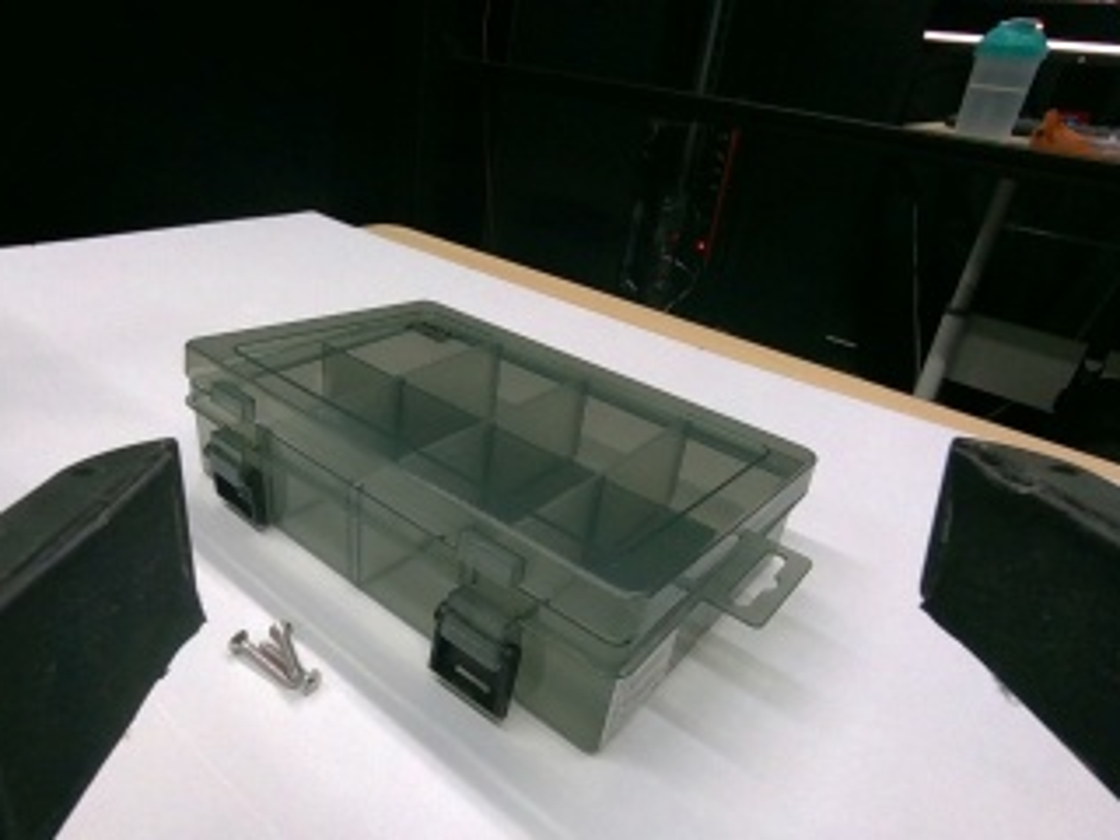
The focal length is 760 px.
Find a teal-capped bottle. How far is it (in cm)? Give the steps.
Pixel: (1006, 82)
Opposite edges: (975, 66), (1026, 89)
Span in pixels = sqrt((1026 - 975)^2 + (89 - 66)^2) = 56 px
Physical span: about 7.8 cm
Depth = focal length * physical span / span in pixels = 760 * 7.8 / 56 = 105.9 cm
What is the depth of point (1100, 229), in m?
1.442
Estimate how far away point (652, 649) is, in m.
0.195
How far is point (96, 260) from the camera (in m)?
0.528
